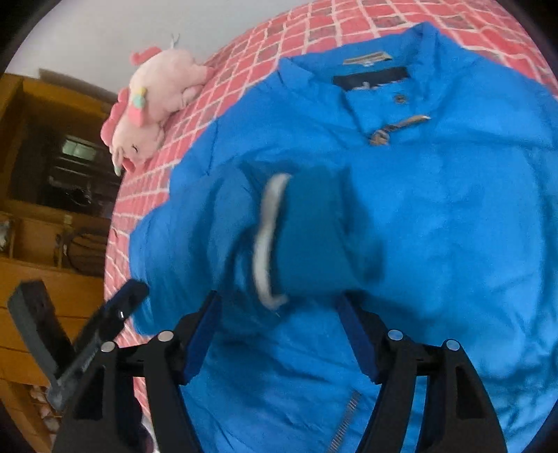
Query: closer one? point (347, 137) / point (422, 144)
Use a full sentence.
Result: Comparing point (347, 137) with point (422, 144), the nearer to the camera is point (422, 144).
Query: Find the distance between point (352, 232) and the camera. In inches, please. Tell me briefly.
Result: The photo places point (352, 232) at a depth of 4.3 inches.
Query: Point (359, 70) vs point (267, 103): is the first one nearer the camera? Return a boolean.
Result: True
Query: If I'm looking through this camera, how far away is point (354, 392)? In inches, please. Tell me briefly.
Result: The scene depth at point (354, 392) is 3.9 inches.
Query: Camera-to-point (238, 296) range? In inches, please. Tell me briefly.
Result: In camera coordinates, point (238, 296) has a depth of 4.8 inches.
